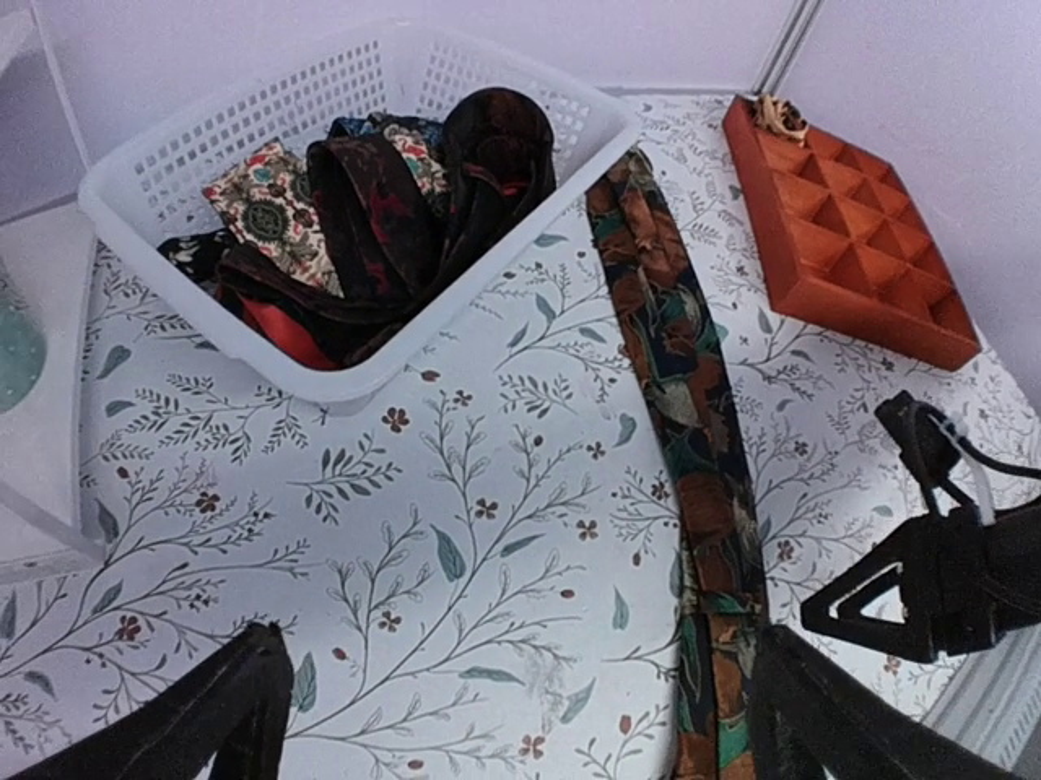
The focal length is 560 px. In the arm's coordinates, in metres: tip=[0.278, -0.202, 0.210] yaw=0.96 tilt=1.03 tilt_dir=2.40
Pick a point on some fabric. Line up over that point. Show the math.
Fabric: at (262, 199)
Going straight down, the gripper lands at: (437, 683)
Offset right in the image: about -0.146 m
Offset up in the image: about 0.284 m
Image right, in the arm's axes = (cos(yaw), sin(yaw)) = (cos(0.96), sin(0.96)) = (0.574, 0.819)
Image up, in the arm's axes = (-sin(yaw), cos(yaw)) = (-0.819, 0.574)
Move = offset right * image right + offset up * image up = -0.146 * (0.574, 0.819) + 0.284 * (-0.819, 0.574) = (-0.316, 0.043) m
New position = tip + move = (0.278, -0.202) + (-0.316, 0.043) = (-0.038, -0.159) m
Distance to move = sqrt((-0.316)^2 + 0.043^2) = 0.319 m
Already lined up (within 0.02 m)? 0.319 >= 0.02, so no
